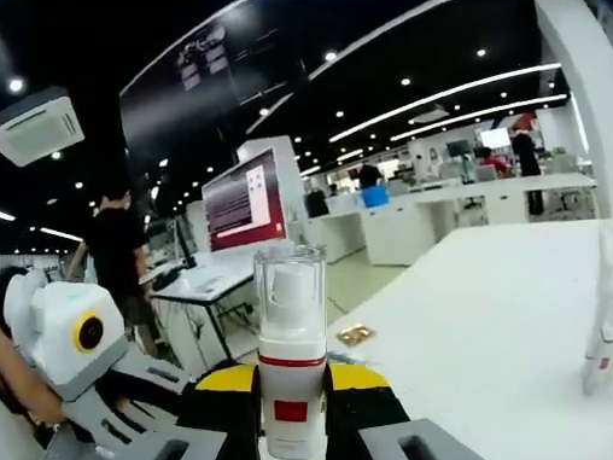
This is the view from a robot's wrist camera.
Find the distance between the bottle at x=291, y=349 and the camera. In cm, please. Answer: 9.3 cm
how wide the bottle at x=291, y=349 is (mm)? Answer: 27 mm
